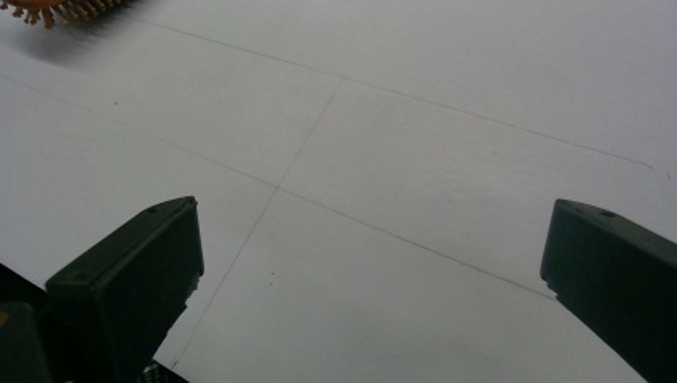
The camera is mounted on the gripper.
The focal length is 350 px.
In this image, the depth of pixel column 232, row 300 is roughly 7.2 inches.
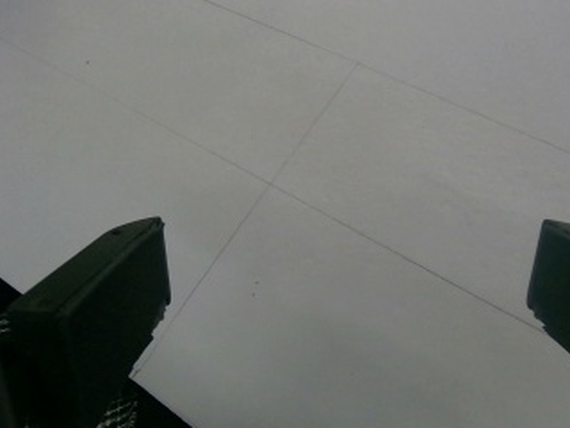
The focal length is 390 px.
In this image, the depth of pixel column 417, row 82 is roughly 8.6 inches.
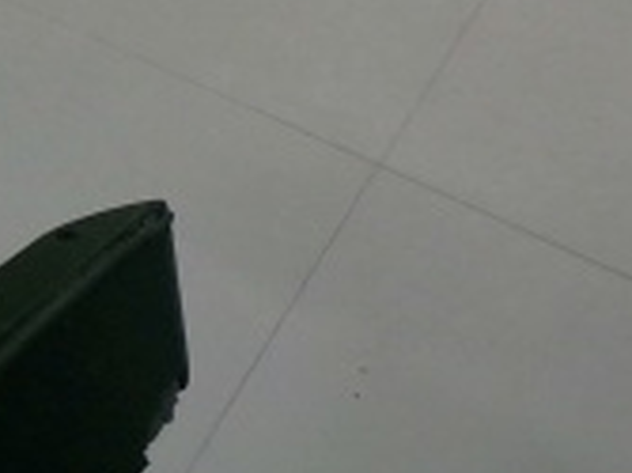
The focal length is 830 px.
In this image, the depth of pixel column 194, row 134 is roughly 8.9 inches.
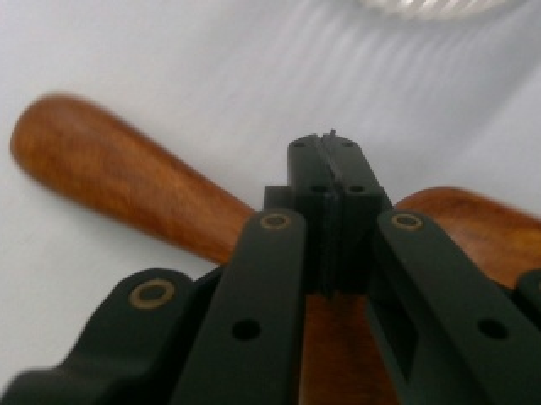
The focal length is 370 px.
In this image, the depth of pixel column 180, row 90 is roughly 5.0 inches.
